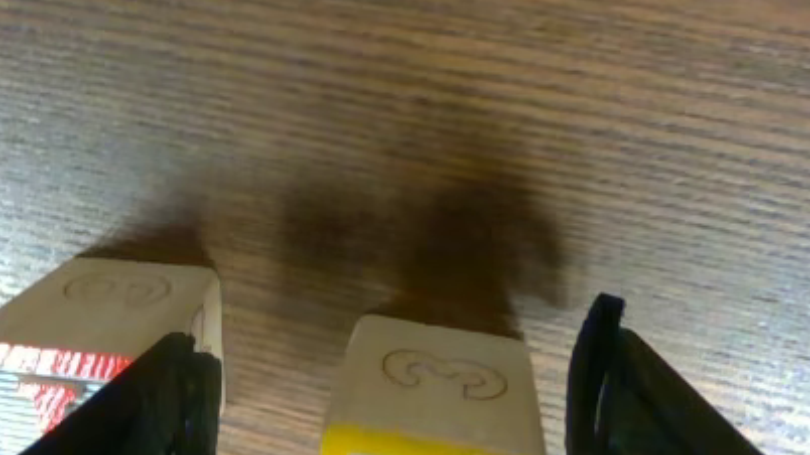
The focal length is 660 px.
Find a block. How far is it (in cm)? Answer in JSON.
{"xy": [432, 433], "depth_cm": 8.3}
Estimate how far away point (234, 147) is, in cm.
11.3
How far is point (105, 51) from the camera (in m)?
0.113
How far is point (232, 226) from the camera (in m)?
0.116
